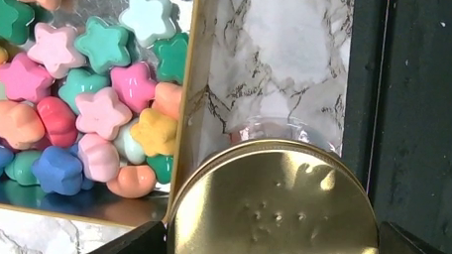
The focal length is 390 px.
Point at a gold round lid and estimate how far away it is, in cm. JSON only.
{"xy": [273, 240], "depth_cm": 14.7}
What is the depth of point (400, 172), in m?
0.213
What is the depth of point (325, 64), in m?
0.194
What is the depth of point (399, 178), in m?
0.215
